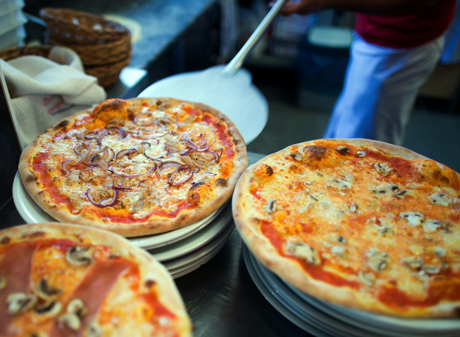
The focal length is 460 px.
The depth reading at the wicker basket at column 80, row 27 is 973mm.
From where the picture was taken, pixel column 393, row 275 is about 523mm away.
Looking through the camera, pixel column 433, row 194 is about 642mm away.
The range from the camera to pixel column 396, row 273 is 525mm.
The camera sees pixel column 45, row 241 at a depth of 535mm.
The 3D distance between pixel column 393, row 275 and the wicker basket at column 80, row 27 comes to 797mm.
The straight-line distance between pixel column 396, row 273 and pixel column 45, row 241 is 408mm.
